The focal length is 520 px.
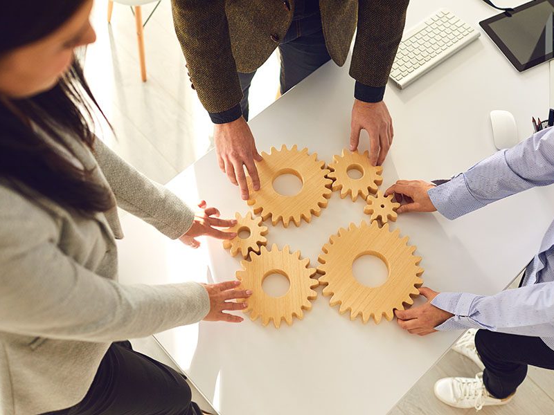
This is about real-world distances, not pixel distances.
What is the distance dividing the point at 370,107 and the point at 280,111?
0.28 m

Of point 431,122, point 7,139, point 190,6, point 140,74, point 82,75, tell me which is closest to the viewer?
point 7,139

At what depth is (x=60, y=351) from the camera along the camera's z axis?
3.17 ft

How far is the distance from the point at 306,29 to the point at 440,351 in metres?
0.96

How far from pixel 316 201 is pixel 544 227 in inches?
24.1

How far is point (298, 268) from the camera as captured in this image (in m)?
1.30

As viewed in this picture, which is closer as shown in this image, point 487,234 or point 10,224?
point 10,224

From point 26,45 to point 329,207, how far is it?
939 millimetres

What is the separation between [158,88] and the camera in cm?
276

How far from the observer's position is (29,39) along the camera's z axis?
24.0 inches

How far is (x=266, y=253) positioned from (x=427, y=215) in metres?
0.45

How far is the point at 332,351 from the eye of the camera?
48.0 inches

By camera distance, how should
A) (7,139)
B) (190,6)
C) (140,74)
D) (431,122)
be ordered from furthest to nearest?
(140,74) > (431,122) > (190,6) > (7,139)

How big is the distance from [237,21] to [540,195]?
3.13ft

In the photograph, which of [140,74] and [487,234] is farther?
[140,74]

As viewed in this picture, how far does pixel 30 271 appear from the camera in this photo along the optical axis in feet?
2.39

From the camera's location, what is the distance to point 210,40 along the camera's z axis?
129 centimetres

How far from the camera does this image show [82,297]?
82cm

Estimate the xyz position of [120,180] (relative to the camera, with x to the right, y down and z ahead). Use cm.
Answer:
(-34, -6, 115)

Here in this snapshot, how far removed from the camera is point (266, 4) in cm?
135

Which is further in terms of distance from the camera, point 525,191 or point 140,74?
point 140,74

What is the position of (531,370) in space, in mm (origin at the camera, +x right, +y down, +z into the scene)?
(1012, 648, 2046)

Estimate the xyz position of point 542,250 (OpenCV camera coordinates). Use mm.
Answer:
(644, 103, 1247)
